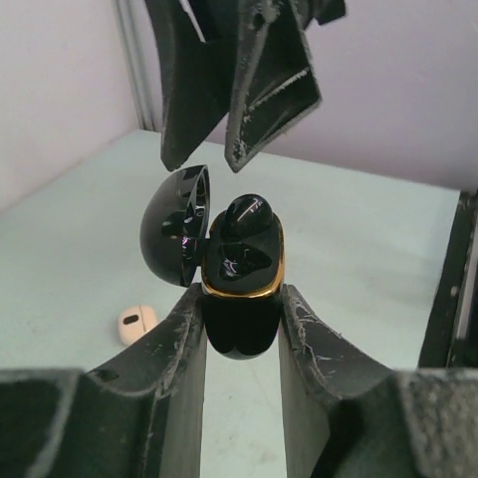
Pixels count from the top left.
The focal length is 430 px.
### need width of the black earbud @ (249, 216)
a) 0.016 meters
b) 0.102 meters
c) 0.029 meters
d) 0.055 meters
a

